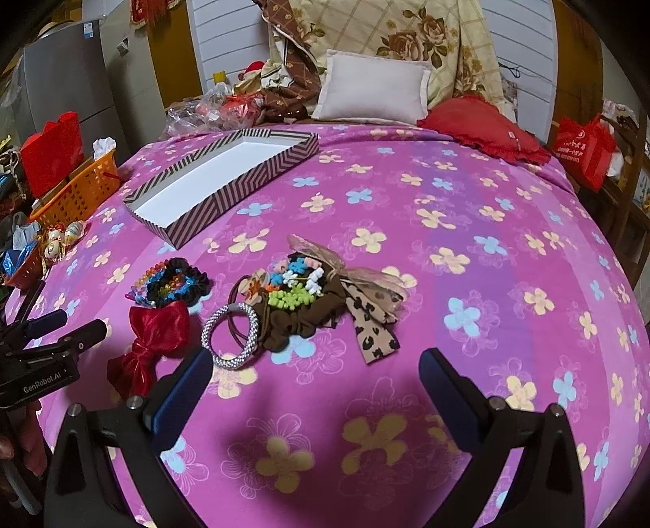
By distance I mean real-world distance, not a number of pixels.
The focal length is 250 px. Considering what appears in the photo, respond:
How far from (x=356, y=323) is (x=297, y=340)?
1.96 inches

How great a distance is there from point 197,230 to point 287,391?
0.772 ft

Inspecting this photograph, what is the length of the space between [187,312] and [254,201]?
20.1 cm

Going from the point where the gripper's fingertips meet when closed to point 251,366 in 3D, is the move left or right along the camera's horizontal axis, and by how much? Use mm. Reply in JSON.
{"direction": "left", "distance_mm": 48}

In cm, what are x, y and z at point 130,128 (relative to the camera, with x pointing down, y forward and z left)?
(-109.4, 119.3, 133.8)

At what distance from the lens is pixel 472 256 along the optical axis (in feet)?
0.758

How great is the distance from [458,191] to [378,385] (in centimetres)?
32.1

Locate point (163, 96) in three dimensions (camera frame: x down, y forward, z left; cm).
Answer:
(-108.7, 98.5, 90.4)

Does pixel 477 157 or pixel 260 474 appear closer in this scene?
pixel 260 474

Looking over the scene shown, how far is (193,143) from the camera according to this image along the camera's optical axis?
2.171 feet

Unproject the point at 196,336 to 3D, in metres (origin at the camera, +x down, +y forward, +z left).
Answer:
(0.052, 0.198, 0.103)

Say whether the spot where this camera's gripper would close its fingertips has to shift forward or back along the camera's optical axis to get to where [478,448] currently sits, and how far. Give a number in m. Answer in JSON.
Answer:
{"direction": "back", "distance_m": 0.079}

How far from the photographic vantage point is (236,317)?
208 mm

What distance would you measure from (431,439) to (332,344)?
104mm

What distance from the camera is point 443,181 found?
0.344 metres

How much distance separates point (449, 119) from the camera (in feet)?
1.721

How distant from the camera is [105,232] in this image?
360mm

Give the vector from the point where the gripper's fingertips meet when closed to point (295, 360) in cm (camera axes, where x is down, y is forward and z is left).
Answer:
(2.5, 4.9, 1.5)

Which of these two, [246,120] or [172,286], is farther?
[246,120]

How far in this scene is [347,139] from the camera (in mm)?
458

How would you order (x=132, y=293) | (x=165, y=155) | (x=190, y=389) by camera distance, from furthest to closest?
(x=165, y=155)
(x=132, y=293)
(x=190, y=389)

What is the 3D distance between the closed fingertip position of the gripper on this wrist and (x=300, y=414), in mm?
61

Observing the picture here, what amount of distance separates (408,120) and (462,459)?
2.861 feet

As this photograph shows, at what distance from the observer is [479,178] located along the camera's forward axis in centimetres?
35.4

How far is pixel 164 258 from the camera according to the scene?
0.906 feet

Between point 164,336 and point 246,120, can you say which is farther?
point 246,120

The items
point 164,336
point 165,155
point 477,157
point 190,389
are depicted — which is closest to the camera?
point 190,389
